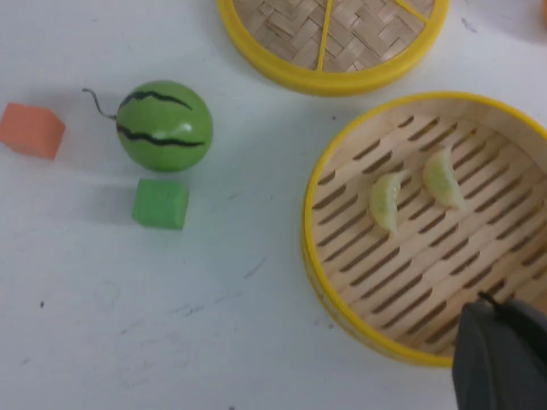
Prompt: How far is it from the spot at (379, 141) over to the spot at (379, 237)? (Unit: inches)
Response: My estimate is 3.4 in.

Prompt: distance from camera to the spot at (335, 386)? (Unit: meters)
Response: It's roughly 0.416 m from the lens.

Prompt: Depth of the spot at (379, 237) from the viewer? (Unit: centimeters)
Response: Close to 42.0 cm.

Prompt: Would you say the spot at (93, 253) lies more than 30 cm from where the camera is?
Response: Yes

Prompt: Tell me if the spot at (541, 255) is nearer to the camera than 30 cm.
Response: No

